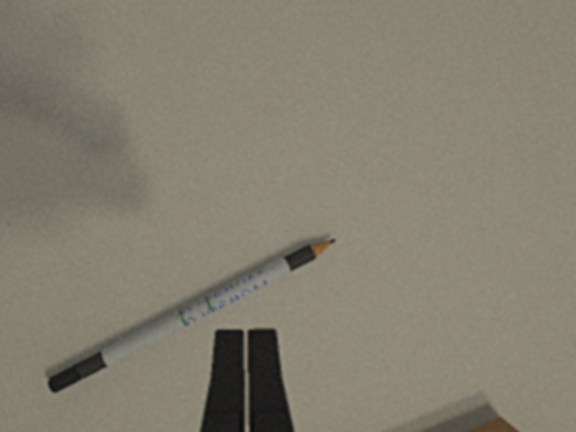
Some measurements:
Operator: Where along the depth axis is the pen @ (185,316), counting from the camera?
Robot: ~21.8 cm
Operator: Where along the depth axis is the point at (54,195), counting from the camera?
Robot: ~21.0 cm
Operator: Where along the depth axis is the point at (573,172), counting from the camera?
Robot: ~25.4 cm
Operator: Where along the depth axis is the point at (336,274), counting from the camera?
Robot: ~23.6 cm
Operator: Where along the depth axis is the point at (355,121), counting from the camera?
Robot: ~23.2 cm
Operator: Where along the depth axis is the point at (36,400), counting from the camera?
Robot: ~21.6 cm
